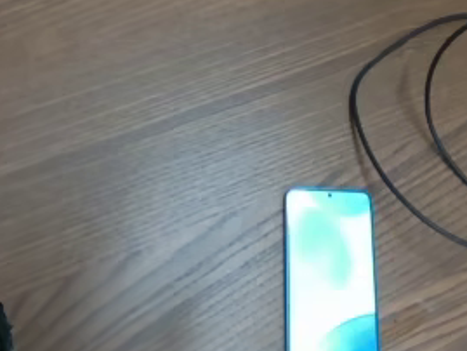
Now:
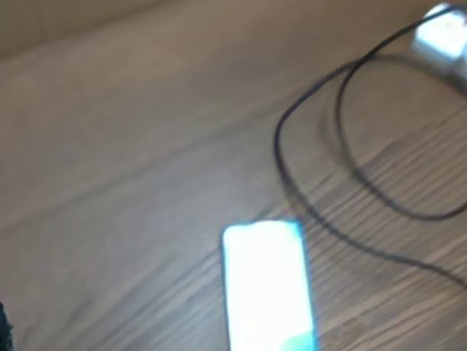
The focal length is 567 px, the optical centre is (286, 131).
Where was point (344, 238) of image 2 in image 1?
[415, 215]
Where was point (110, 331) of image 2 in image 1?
[157, 288]
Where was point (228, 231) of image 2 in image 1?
[292, 194]
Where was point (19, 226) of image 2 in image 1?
[64, 160]
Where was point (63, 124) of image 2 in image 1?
[118, 48]
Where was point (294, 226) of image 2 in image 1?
[363, 197]
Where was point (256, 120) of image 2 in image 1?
[332, 71]
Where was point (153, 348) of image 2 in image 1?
[203, 313]
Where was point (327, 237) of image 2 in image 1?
[397, 211]
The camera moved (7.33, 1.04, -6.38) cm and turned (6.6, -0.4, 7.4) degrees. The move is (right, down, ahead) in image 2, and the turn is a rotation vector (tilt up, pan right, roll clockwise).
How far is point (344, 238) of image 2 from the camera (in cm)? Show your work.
Match in image 1: (415, 215)
Lens distortion: small
With the camera's turn undone = (415, 215) rotated by (-6.6, 0.4, -7.4) degrees = (436, 265)
Disparity in x = 436 - 344 = 92 px
Pixels from centre = 436 - 286 = 150 px
Depth = (focal length · move right - pixels from centre · move ahead) / disparity = (567 · 7.33 - 150 · (-6.38)) / 92 = (4156.11 - (-957)) / 92 = 5113.11 / 92 = 55.6 cm
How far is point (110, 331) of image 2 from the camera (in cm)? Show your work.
Match in image 1: (157, 288)
Lens distortion: small
With the camera's turn undone = (157, 288) rotated by (-6.6, 0.4, -7.4) degrees = (182, 376)
Disparity in x = 182 - 110 = 72 px
Pixels from centre = 182 - 286 = -104 px
Depth = (focal length · move right - pixels from centre · move ahead) / disparity = (567 · 7.33 - (-104) · (-6.38)) / 72 = (4156.11 - 663.52) / 72 = 3492.59 / 72 = 48.5 cm
